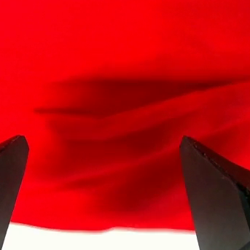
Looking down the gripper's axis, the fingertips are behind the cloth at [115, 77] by 0.04 m.
